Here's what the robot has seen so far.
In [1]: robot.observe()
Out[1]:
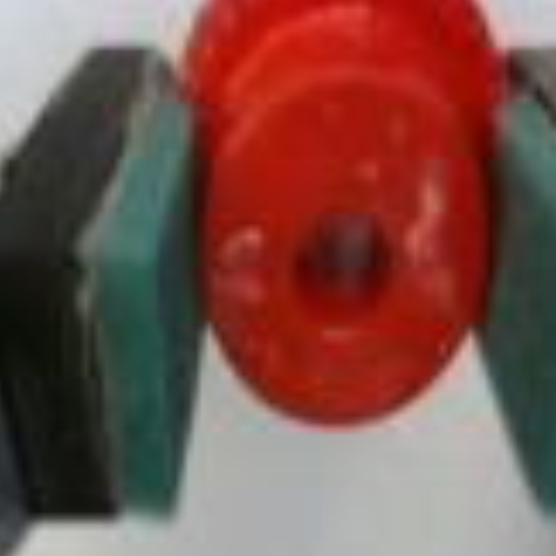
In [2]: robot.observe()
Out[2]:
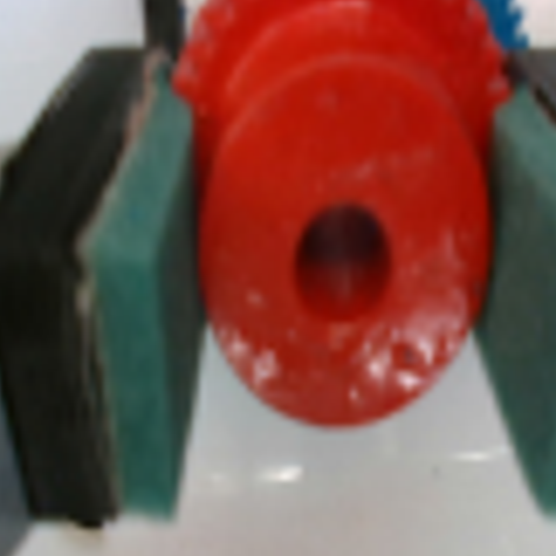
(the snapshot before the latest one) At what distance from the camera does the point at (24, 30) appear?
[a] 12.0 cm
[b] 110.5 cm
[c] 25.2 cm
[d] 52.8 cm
[c] 25.2 cm
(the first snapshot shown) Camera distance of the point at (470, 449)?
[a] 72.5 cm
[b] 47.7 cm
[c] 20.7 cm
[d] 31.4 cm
[d] 31.4 cm
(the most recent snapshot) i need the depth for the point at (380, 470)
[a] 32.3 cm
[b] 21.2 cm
[a] 32.3 cm
